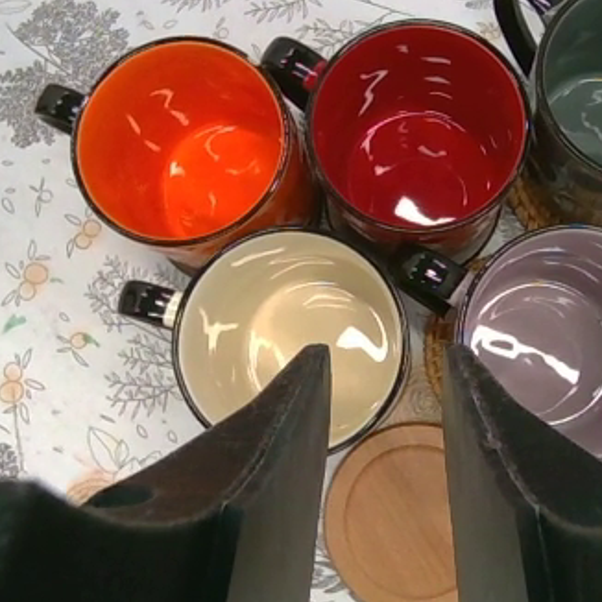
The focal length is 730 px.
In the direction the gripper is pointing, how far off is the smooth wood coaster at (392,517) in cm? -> 4.8 centimeters
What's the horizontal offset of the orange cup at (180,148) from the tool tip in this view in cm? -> left 10.6 centimeters
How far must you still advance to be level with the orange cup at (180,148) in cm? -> 19.7 centimeters
